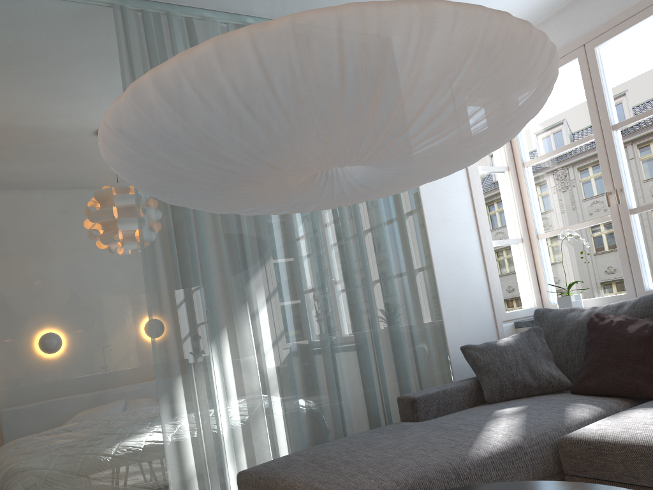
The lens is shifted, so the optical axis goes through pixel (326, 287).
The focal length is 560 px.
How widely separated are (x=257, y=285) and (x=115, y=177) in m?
0.87

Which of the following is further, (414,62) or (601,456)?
(601,456)

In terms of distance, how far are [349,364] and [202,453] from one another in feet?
3.07

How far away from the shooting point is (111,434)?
2511mm

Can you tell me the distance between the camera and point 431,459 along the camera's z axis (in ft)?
6.86

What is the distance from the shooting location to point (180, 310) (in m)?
2.75

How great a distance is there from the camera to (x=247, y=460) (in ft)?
9.18

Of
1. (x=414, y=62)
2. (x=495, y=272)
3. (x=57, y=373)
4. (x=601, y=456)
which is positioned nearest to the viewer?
(x=414, y=62)

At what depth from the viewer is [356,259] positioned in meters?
3.30

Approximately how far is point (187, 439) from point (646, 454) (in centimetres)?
191

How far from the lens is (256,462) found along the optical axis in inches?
111

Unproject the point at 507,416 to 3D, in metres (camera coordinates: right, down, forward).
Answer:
(0.83, 0.59, 2.59)

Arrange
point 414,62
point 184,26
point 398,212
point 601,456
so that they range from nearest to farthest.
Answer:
point 414,62, point 601,456, point 184,26, point 398,212

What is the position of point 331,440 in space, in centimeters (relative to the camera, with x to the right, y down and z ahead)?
(3, 83, 305)

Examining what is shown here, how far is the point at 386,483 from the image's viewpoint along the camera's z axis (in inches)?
75.5

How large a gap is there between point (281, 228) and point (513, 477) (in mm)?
1708

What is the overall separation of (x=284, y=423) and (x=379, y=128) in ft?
6.15

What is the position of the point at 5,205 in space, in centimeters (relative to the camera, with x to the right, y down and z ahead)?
(-139, -36, 244)

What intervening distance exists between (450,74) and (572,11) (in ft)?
9.48

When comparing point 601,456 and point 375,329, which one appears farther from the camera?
point 375,329

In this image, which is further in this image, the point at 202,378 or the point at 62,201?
the point at 202,378

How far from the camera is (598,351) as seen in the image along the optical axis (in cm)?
279

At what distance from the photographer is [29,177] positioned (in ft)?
8.20
